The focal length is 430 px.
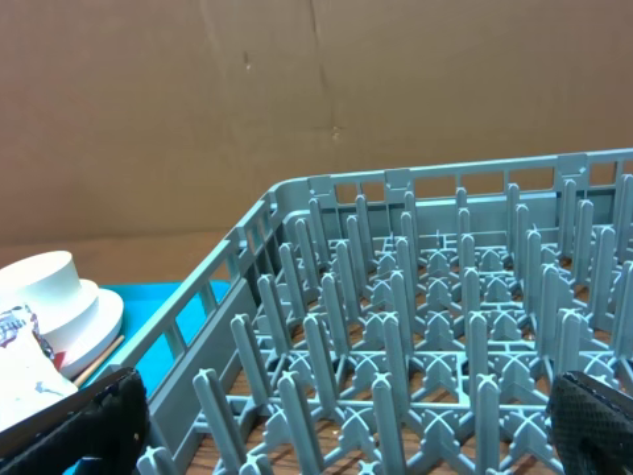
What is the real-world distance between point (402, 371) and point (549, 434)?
93 millimetres

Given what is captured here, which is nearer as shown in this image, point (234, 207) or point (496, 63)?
point (496, 63)

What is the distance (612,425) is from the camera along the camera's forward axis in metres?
0.070

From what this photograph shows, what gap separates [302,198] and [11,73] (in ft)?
1.699

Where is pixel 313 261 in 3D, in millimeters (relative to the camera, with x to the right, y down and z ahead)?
(-2, 27, 473)

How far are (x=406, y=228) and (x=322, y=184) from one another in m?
0.119

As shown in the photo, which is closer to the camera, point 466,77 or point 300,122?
point 466,77

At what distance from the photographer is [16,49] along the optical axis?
0.661 metres

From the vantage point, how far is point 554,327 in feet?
0.965

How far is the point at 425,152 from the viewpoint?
56.5 cm

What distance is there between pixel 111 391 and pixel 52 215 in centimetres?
82.5

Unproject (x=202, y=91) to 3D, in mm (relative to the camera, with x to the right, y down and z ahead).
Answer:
(-158, -204, 609)

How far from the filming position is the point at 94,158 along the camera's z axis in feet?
2.329

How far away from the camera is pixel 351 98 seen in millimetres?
559

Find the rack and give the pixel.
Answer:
[484,304]

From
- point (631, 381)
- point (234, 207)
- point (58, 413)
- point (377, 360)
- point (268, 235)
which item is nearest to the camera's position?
point (58, 413)

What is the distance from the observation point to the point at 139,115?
652 mm

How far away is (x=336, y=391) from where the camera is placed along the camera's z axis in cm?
30.9
